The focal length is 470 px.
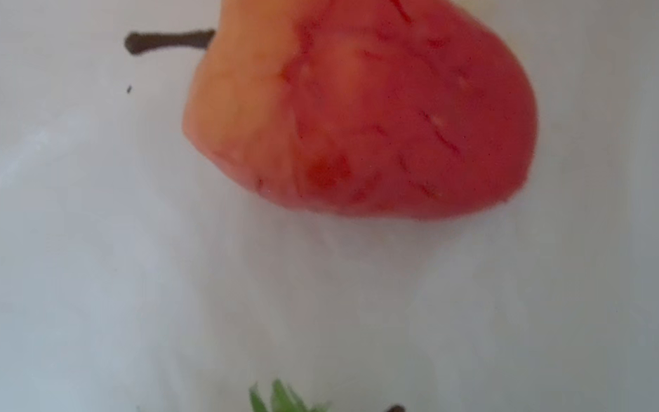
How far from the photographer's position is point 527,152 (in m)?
0.109

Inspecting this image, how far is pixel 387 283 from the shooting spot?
120mm

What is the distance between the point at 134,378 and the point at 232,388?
0.029 meters

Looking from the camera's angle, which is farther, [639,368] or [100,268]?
[100,268]

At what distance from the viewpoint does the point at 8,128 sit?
15.1cm

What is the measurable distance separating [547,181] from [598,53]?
31mm

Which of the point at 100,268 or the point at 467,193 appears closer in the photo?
the point at 467,193

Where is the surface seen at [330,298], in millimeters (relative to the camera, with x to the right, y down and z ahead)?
(0, 22, 122)

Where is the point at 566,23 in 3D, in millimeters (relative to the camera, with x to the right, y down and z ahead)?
(57, -42, 123)

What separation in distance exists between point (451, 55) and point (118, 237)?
0.332 feet

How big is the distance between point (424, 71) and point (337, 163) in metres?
0.024

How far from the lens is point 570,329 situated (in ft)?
0.362

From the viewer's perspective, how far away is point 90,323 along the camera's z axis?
13.1 centimetres

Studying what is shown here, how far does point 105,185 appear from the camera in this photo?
0.139 meters

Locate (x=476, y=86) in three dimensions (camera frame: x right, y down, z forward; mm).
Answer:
(29, -22, 100)

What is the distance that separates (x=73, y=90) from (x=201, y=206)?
6.2cm

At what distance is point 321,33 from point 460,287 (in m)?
0.065

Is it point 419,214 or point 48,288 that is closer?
point 419,214

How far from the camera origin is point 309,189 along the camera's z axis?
91 mm

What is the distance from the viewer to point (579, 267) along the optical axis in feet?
0.368

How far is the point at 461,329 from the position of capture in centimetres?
11.5
